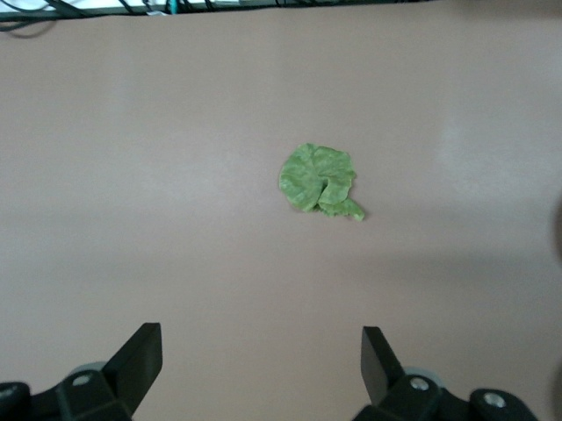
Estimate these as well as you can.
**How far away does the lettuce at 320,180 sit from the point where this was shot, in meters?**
Roughly 0.514m.

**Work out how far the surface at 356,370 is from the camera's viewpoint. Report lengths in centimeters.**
Roughly 51.9cm.

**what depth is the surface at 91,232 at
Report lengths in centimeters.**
Roughly 55.7cm.

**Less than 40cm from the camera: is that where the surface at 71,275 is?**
No.

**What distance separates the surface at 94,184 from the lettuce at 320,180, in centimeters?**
Roughly 36.8cm.

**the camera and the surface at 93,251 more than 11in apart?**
Yes.

